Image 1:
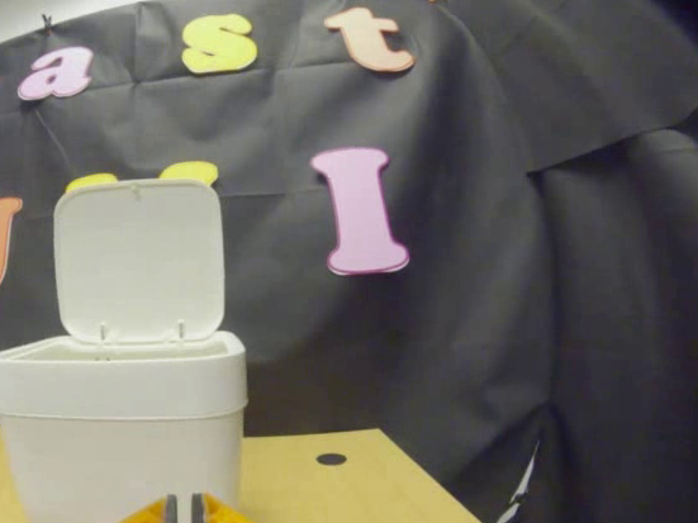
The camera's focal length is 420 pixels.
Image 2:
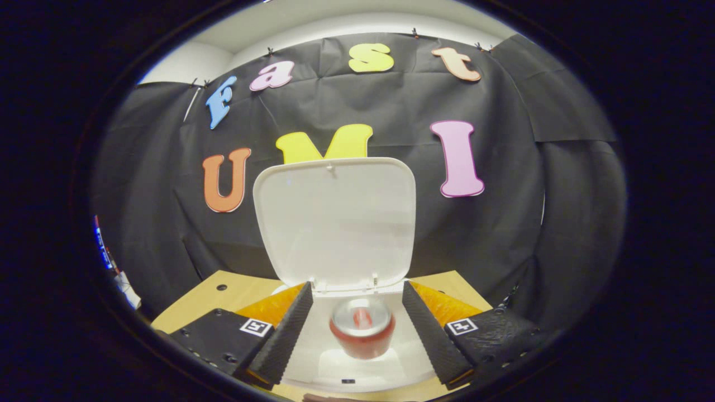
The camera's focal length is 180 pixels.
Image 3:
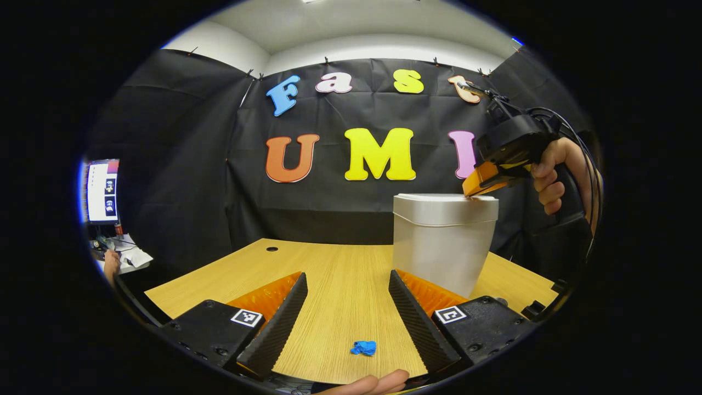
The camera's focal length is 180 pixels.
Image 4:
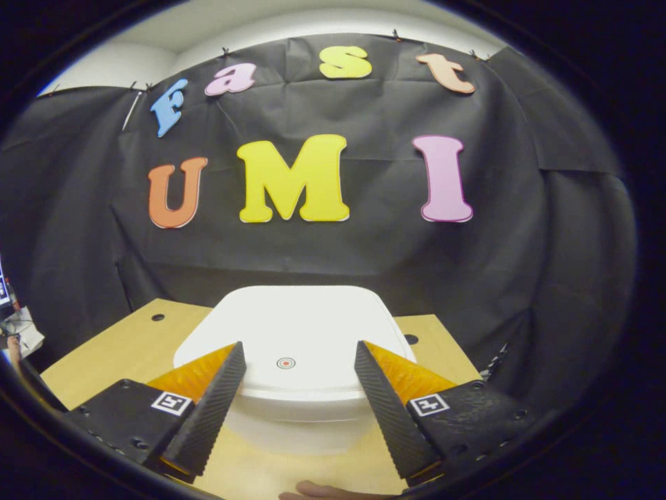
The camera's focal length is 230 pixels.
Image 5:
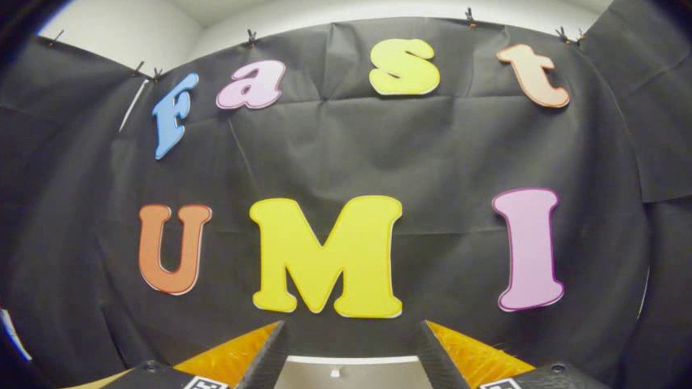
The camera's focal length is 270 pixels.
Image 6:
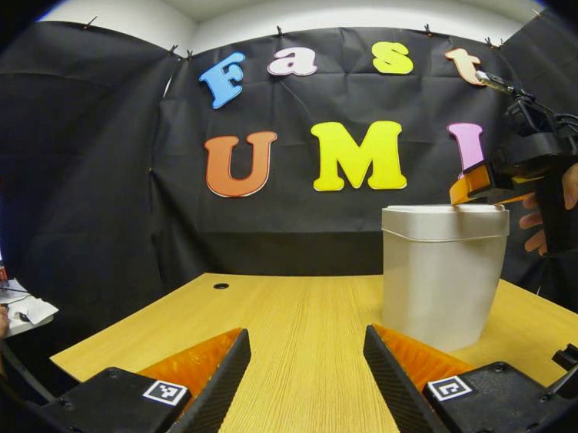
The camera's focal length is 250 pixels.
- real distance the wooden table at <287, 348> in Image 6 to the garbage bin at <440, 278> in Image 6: 0.287m.
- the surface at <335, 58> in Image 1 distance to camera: 0.911m.
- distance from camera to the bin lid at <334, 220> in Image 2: 0.212m.
